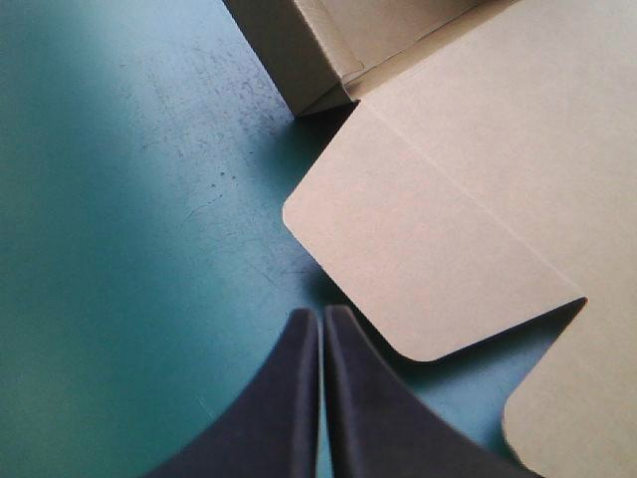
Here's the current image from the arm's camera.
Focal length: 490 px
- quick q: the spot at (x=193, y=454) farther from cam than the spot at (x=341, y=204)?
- No
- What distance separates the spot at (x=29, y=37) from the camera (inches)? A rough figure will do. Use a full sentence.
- Measured from the camera, the spot at (x=29, y=37) is 22 in away.
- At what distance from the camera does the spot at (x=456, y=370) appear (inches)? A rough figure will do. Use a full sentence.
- The camera depth at the spot at (x=456, y=370) is 11 in.
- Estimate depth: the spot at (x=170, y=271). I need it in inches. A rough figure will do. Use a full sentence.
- The spot at (x=170, y=271) has a depth from the camera of 13 in.
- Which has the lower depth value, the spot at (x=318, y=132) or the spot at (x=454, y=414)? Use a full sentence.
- Out of the spot at (x=318, y=132) and the spot at (x=454, y=414), closest to the camera is the spot at (x=454, y=414).
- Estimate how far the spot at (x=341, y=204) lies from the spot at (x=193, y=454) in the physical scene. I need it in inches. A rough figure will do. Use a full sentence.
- Taking depth into account, the spot at (x=193, y=454) and the spot at (x=341, y=204) are 9 in apart.
